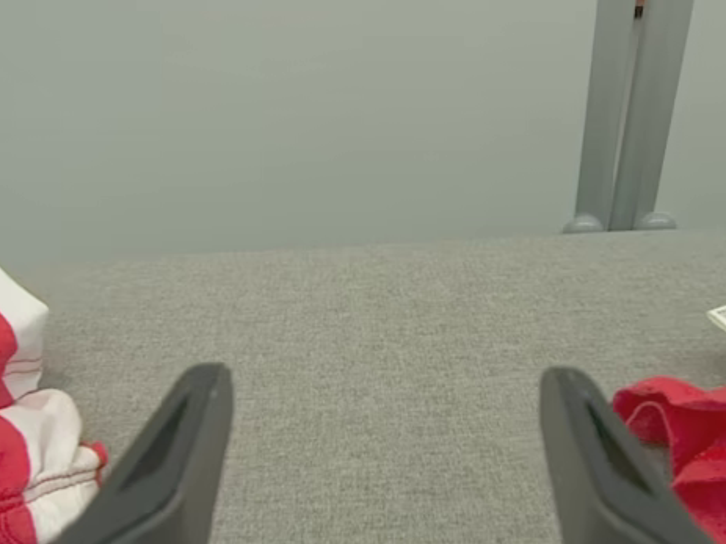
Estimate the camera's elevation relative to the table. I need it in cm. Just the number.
17.8
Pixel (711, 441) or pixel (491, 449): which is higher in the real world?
pixel (711, 441)
